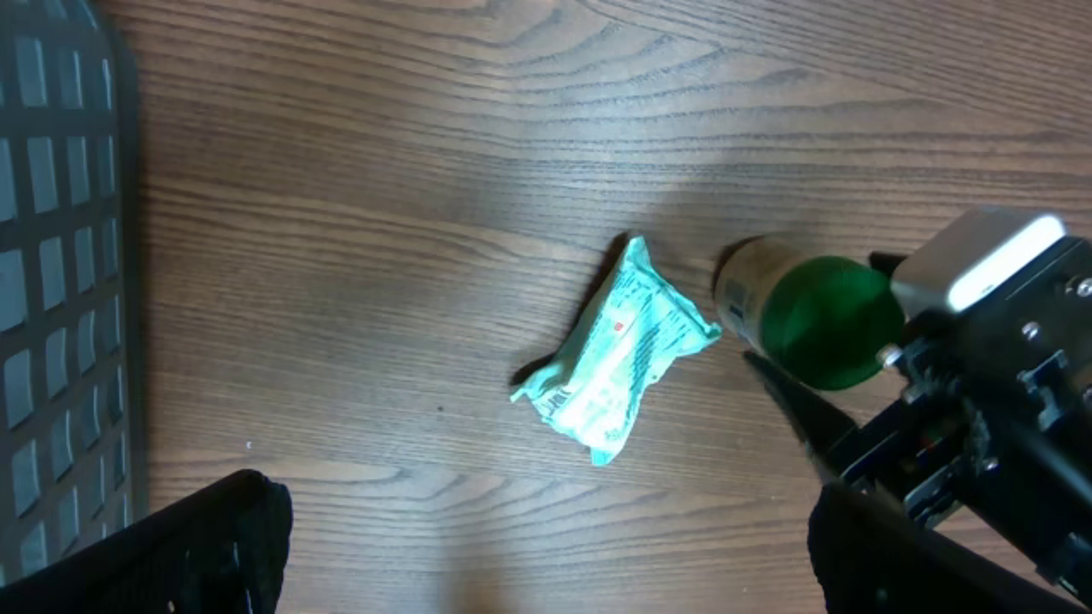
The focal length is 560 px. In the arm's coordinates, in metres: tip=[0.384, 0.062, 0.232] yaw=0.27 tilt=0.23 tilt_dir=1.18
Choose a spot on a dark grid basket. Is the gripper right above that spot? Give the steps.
Dark grid basket: pixel (74, 493)
Spot straight below the gripper: (487, 256)
Error right in the picture ≈ -0.183 m
Error up in the picture ≈ -0.083 m
Picture right, in the arm's axes = (cos(yaw), sin(yaw)) = (cos(0.27), sin(0.27)) = (0.964, 0.267)
Picture up, in the arm's axes = (-sin(yaw), cos(yaw)) = (-0.267, 0.964)
Move = error right × picture right + error up × picture up = -0.183 × (0.964, 0.267) + (-0.083) × (-0.267, 0.964) = (-0.154, -0.129) m
Goal = tip + move = (0.384, 0.062) + (-0.154, -0.129) = (0.230, -0.067) m
Distance to move = √((-0.154)² + (-0.129)²) = 0.201 m
Lined up (within 0.02 m)? 0.201 ≥ 0.02, so no
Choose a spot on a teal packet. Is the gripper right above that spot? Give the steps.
Teal packet: pixel (642, 326)
Spot straight below the gripper: (487, 256)
Error right in the picture ≈ 0.085 m
Error up in the picture ≈ -0.036 m
Picture right, in the arm's axes = (cos(yaw), sin(yaw)) = (cos(0.27), sin(0.27)) = (0.964, 0.267)
Picture up, in the arm's axes = (-sin(yaw), cos(yaw)) = (-0.267, 0.964)
Move = error right × picture right + error up × picture up = 0.085 × (0.964, 0.267) + (-0.036) × (-0.267, 0.964) = (0.092, -0.012) m
Goal = tip + move = (0.384, 0.062) + (0.092, -0.012) = (0.476, 0.050) m
Distance to move = √(0.092² + (-0.012)²) = 0.093 m
Lined up (within 0.02 m)? 0.093 ≥ 0.02, so no
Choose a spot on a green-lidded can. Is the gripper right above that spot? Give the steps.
Green-lidded can: pixel (806, 304)
Spot straight below the gripper: (487, 256)
Error right in the picture ≈ 0.147 m
Error up in the picture ≈ -0.011 m
Picture right, in the arm's axes = (cos(yaw), sin(yaw)) = (cos(0.27), sin(0.27)) = (0.964, 0.267)
Picture up, in the arm's axes = (-sin(yaw), cos(yaw)) = (-0.267, 0.964)
Move = error right × picture right + error up × picture up = 0.147 × (0.964, 0.267) + (-0.011) × (-0.267, 0.964) = (0.145, 0.029) m
Goal = tip + move = (0.384, 0.062) + (0.145, 0.029) = (0.529, 0.091) m
Distance to move = √(0.145² + 0.029²) = 0.148 m
Lined up (within 0.02 m)? 0.148 ≥ 0.02, so no
